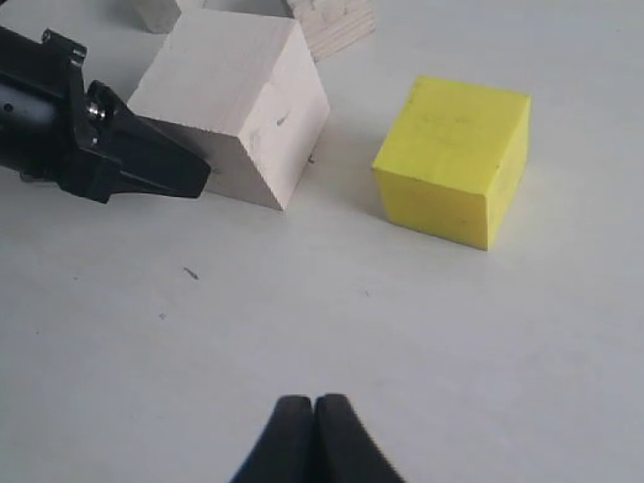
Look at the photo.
Gust hitting the yellow cube at [448, 166] on its outward-facing side: would it move right or left in the photo? Left
From the camera's view, which side of the yellow cube at [448, 166] should I push, left or right, to slide it toward the small wood cube at [235, 83]? Right
